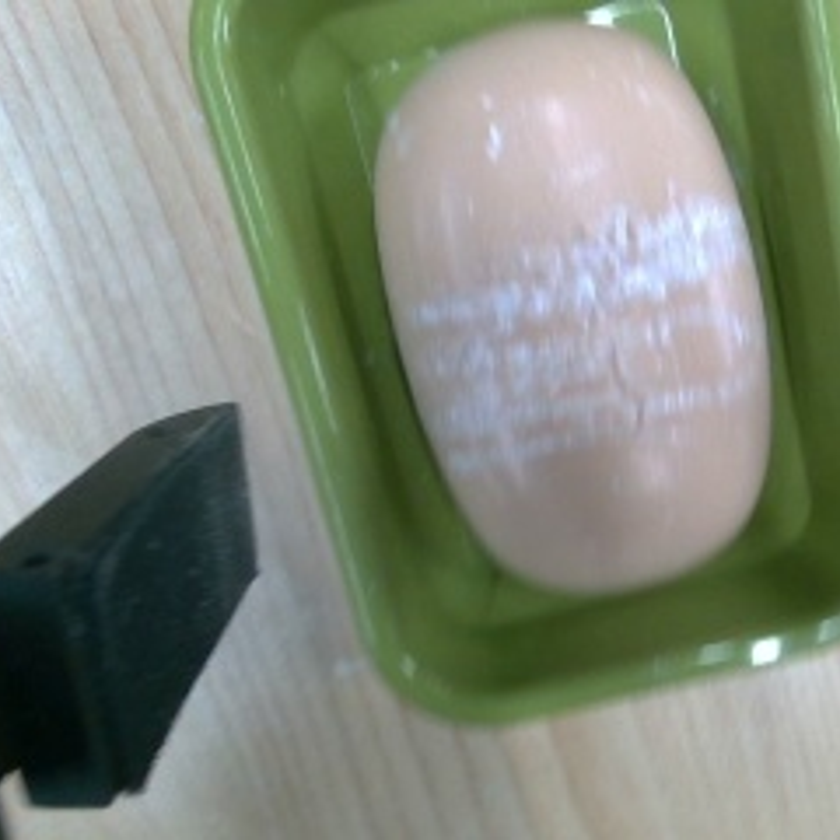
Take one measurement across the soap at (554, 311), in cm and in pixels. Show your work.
Actual size: about 5.3 cm
Endpoints: (402, 347), (753, 265)
Size in pixels = sqrt((753 - 402)^2 + (347 - 265)^2) = 360 px
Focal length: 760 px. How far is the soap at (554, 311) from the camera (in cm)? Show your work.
Distance from the camera = focal length * actual size / size in pixels = 760 * 5.3 / 360 = 11.2 cm
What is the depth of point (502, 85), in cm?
10.7
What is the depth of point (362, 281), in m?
0.121
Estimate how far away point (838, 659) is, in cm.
16.2
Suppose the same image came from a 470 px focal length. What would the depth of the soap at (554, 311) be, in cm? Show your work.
Distance from the camera = focal length * actual size / size in pixels = 470 * 5.3 / 360 = 6.9 cm
